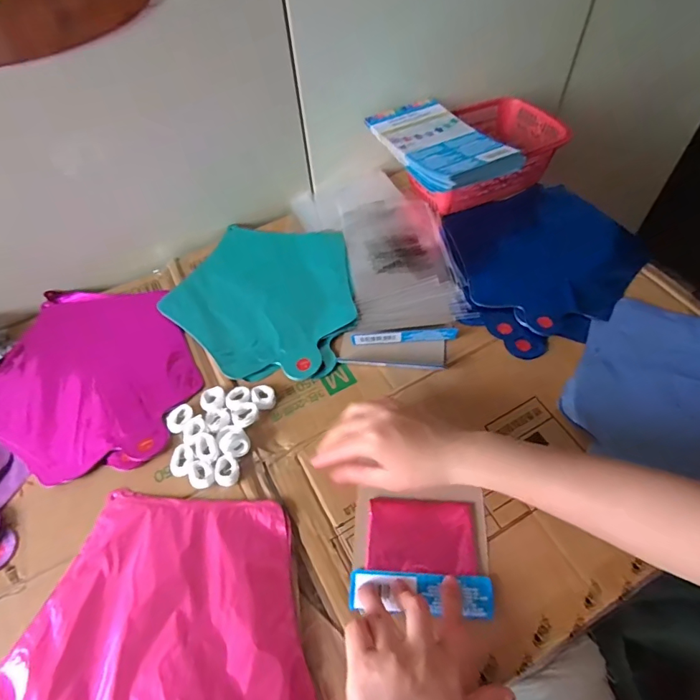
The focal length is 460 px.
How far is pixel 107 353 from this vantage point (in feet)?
1.725

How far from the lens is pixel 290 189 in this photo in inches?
27.22

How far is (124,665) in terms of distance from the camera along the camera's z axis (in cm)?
35.3

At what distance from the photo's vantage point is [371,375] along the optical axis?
492mm

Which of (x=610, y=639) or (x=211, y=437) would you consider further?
(x=610, y=639)

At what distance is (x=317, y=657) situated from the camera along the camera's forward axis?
355 mm

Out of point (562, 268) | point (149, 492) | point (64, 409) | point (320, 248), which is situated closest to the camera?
point (149, 492)

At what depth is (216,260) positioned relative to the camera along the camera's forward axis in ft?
1.988

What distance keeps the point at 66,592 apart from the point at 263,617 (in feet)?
0.565

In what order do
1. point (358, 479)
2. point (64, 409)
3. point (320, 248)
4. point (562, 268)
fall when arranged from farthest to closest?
point (320, 248) → point (562, 268) → point (64, 409) → point (358, 479)

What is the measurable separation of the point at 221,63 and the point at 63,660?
28.58 inches

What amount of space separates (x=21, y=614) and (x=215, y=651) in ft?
0.564

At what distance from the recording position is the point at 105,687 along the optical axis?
0.344 metres

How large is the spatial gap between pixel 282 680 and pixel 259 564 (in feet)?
0.275

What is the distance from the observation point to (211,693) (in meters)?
0.337

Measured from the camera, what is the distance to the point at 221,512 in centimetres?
41.1

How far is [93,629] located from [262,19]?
74.5 centimetres

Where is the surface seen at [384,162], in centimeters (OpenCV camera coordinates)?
(5.4, -29.4, 71.3)

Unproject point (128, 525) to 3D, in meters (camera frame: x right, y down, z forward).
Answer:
(-0.200, 0.158, 0.410)

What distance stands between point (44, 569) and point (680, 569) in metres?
0.504

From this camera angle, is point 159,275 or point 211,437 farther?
point 159,275

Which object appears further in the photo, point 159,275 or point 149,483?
point 159,275

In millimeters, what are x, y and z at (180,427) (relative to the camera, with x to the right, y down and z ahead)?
(-172, 79, 463)
